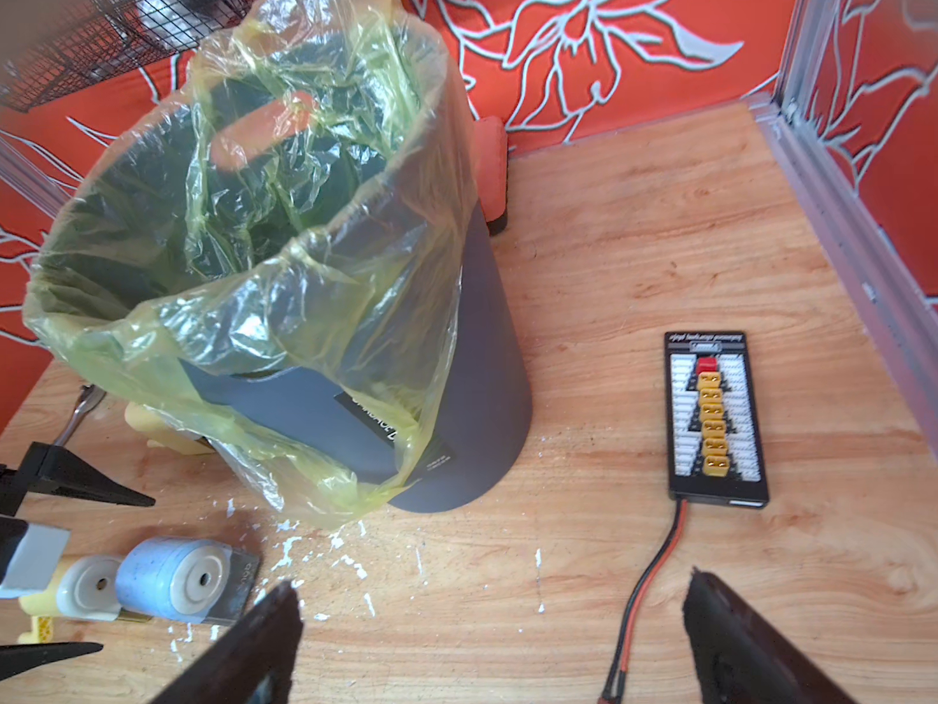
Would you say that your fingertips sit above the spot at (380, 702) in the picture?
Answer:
Yep.
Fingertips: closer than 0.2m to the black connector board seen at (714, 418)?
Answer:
Nope.
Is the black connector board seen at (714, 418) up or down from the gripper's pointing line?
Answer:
Down.
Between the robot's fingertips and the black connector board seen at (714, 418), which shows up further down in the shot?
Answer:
The robot's fingertips.
